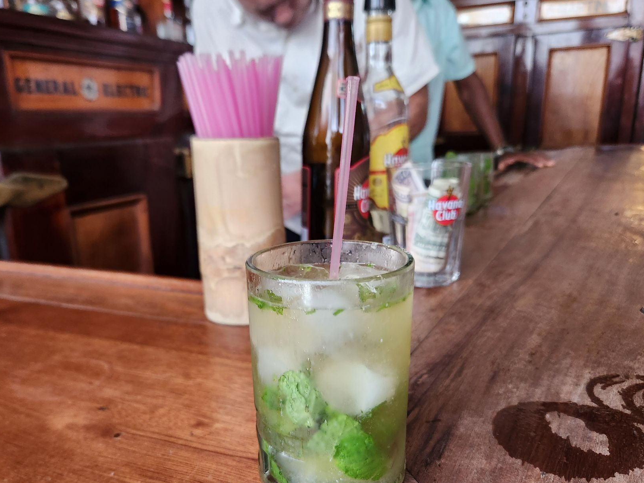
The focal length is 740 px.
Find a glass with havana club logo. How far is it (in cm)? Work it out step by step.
Pixel: (431, 217)
Edges: (426, 163), (434, 286)
Apparent span = √((434 - 426)² + (286 - 163)²) = 123 px
Real span ≈ 11.4 cm
Distance = focal length × real span / apparent span = 740 × 11.4 / 123 = 68.6 cm
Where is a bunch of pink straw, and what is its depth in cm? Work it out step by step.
Pixel: (231, 94)
Edges: (182, 80), (276, 105)
Apparent span = √((276 - 182)² + (105 - 80)²) = 97 px
Real span ≈ 7.6 cm
Distance = focal length × real span / apparent span = 740 × 7.6 / 97 = 58.0 cm
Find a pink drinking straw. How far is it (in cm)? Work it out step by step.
Pixel: (344, 173)
Edges: (333, 279), (353, 76)
Apparent span = √((353 - 333)² + (279 - 76)²) = 204 px
Real span ≈ 10.5 cm
Distance = focal length × real span / apparent span = 740 × 10.5 / 204 = 38.1 cm
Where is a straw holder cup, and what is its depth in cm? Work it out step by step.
Pixel: (234, 216)
Edges: (224, 323), (241, 138)
Apparent span = √((241 - 224)² + (323 - 138)²) = 186 px
Real span ≈ 15.3 cm
Distance = focal length × real span / apparent span = 740 × 15.3 / 186 = 60.9 cm
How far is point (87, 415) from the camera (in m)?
0.475
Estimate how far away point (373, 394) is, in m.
0.378
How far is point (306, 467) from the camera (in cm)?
37.7
